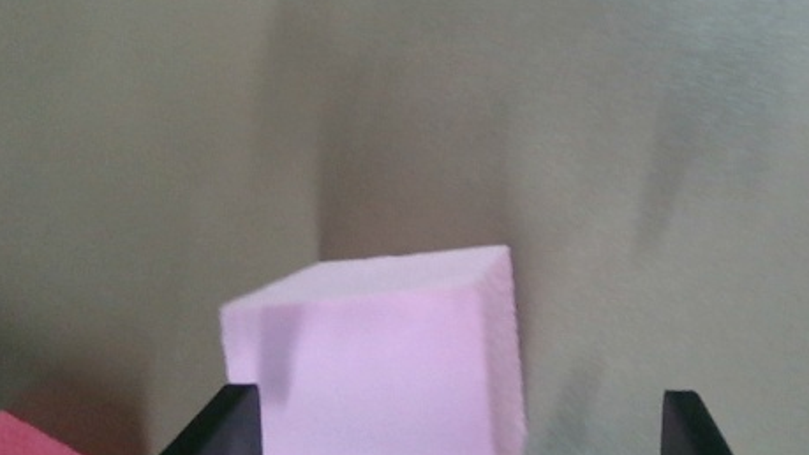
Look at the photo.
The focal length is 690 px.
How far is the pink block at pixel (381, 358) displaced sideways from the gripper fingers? Left by 0.018m
